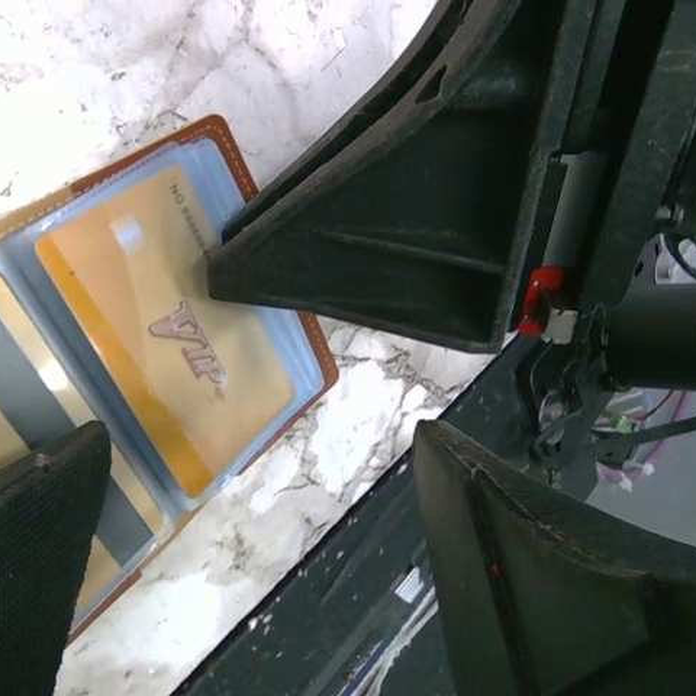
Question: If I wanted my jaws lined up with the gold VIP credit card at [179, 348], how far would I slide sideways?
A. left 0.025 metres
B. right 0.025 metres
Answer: A

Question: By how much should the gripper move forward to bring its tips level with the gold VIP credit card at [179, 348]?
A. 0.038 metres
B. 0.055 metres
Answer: A

